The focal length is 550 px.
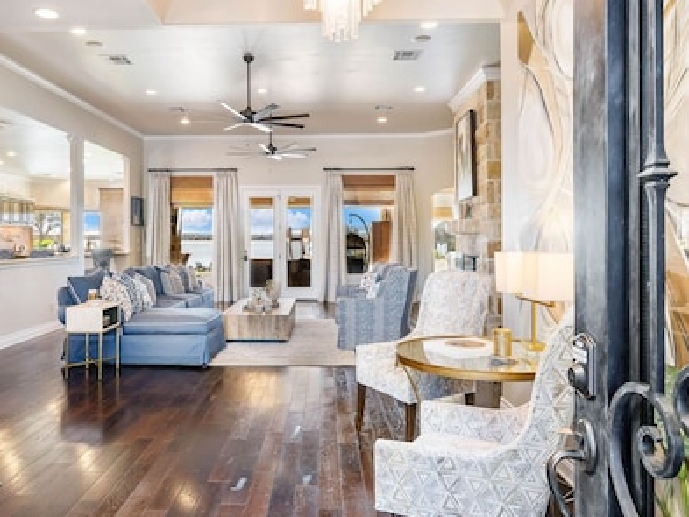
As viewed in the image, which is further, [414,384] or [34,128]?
[34,128]

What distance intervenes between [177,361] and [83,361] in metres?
0.93

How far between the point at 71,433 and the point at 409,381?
7.54 feet

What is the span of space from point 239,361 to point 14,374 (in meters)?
2.13

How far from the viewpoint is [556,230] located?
3.20 meters

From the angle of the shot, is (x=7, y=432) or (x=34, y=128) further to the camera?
(x=34, y=128)

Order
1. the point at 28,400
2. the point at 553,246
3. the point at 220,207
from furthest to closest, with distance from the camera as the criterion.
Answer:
1. the point at 220,207
2. the point at 28,400
3. the point at 553,246

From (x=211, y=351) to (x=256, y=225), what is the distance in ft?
16.9

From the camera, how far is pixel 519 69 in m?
3.77

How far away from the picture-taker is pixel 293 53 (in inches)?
224

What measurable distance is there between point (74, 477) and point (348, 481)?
151cm

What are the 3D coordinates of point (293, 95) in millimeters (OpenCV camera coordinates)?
(-719, -2261, 7513)

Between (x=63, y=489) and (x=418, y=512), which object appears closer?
(x=418, y=512)

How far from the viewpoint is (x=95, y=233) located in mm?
12066

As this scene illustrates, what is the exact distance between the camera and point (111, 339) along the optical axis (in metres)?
5.47

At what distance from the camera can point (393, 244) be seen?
34.7 feet

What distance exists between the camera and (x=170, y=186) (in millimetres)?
10423

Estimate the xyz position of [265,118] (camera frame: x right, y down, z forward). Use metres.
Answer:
(-0.97, -1.72, 6.61)

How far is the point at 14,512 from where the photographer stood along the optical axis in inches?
104

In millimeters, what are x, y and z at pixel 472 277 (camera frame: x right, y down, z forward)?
(862, 124, 3883)

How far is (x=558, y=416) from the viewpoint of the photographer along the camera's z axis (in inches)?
77.2

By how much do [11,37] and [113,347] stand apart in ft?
10.5

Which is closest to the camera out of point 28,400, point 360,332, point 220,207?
point 28,400
